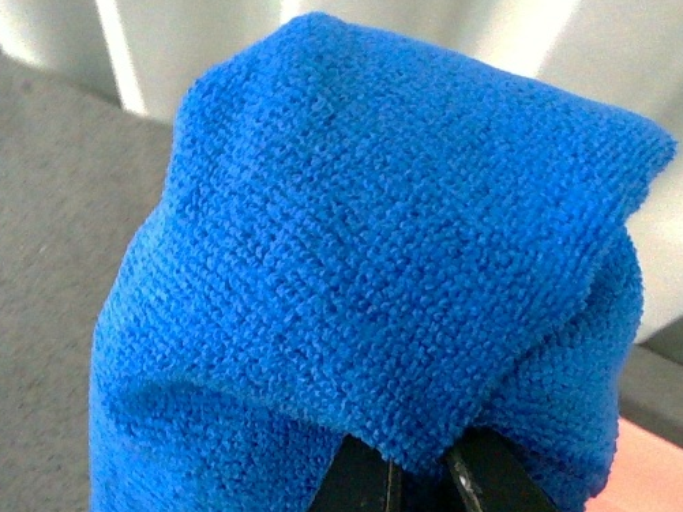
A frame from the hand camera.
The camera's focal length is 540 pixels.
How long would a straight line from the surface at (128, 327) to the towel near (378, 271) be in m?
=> 0.042 m
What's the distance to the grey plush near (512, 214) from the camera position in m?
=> I can't find the grey plush in this picture.
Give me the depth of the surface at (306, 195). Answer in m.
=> 0.079 m
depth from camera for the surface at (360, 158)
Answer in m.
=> 0.081 m
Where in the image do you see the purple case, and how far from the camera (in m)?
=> I don't see the purple case anywhere in the frame.
